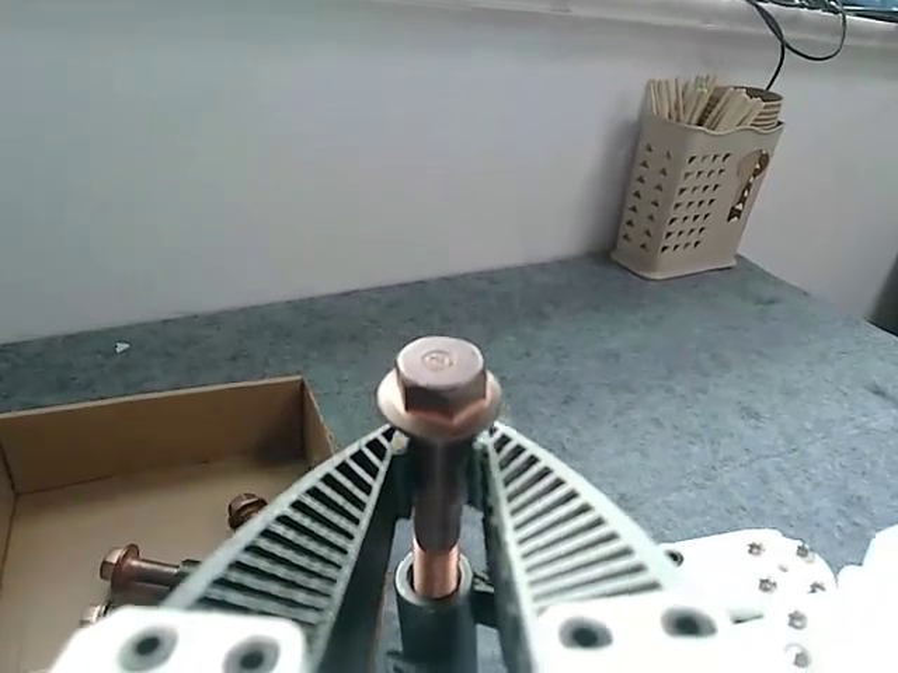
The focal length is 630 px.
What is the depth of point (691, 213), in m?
0.645
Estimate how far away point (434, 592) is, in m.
0.140
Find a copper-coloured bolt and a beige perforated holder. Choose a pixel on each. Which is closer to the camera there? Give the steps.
Copper-coloured bolt: pixel (438, 382), depth ≈ 11.0 cm
Beige perforated holder: pixel (698, 175), depth ≈ 62.0 cm
Depths: 11.0 < 62.0
Closer: copper-coloured bolt
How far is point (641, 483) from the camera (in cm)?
39.9
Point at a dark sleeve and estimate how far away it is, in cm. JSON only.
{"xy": [421, 617], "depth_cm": 14.0}
